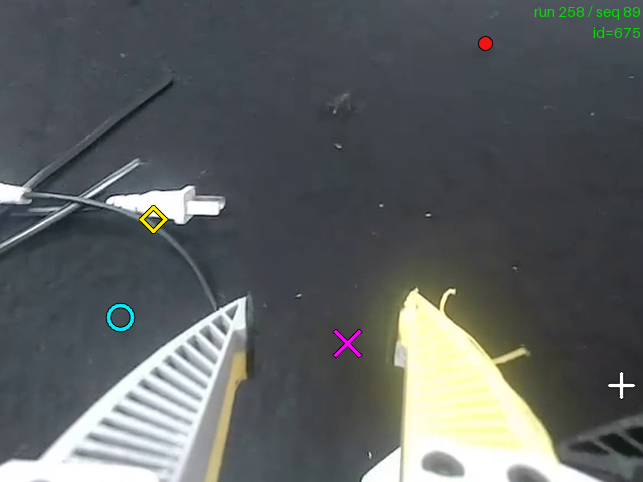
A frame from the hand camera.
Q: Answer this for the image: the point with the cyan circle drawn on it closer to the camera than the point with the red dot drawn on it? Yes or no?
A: Yes
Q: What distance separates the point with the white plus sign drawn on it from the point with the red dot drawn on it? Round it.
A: About 9 inches
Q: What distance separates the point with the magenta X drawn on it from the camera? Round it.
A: About 8 inches
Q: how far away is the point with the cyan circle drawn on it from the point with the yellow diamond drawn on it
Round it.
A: About 2 inches
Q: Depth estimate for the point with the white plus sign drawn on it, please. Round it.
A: About 8 inches
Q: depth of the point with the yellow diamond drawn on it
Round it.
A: About 9 inches
